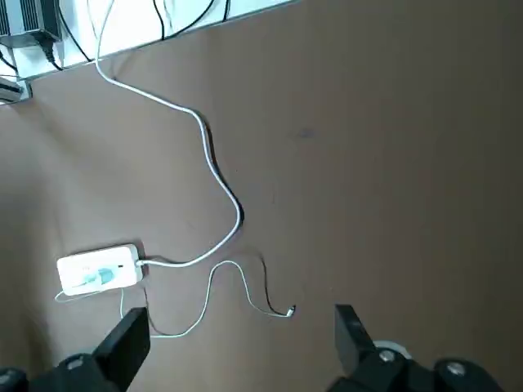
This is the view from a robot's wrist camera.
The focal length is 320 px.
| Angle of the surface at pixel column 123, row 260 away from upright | 90 deg |
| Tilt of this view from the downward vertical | 8 deg |
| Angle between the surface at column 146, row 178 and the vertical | 90 deg |
